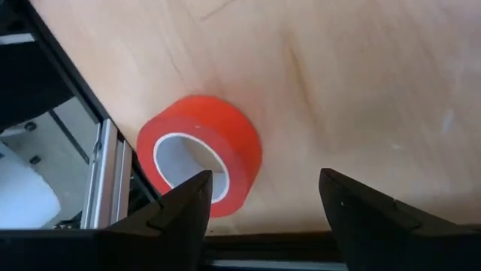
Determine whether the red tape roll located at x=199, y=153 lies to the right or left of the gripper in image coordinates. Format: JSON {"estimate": "left"}
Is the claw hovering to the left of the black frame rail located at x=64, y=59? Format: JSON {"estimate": false}
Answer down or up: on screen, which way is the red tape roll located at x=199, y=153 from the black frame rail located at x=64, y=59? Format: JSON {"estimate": "down"}
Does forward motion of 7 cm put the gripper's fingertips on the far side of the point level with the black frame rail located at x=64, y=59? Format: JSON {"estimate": true}
